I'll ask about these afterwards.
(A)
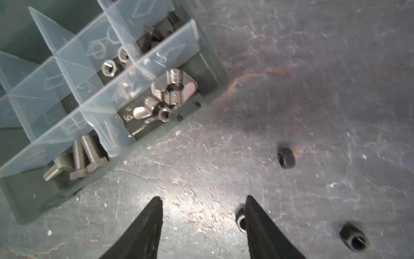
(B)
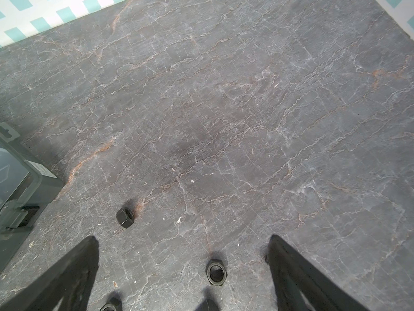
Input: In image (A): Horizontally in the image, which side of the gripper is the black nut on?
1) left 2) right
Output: 2) right
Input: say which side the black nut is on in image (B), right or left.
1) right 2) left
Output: 2) left
